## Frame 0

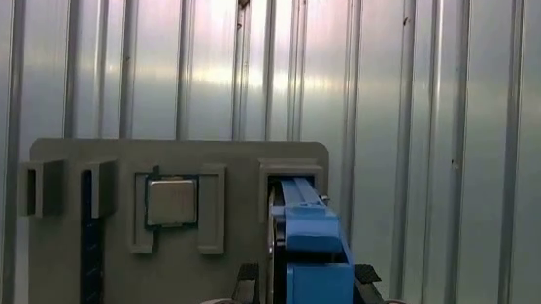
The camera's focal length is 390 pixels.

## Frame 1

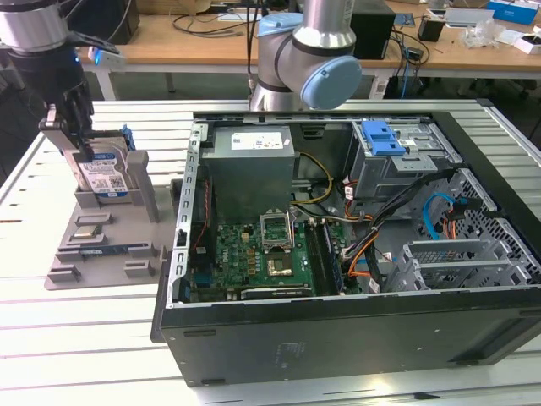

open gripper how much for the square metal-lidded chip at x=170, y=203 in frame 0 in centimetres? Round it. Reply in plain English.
Side to side, the width of the square metal-lidded chip at x=170, y=203 in frame 0 is about 3 centimeters.
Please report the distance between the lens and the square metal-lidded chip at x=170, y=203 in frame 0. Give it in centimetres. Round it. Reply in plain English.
The square metal-lidded chip at x=170, y=203 in frame 0 has a depth from the camera of 26 centimeters.
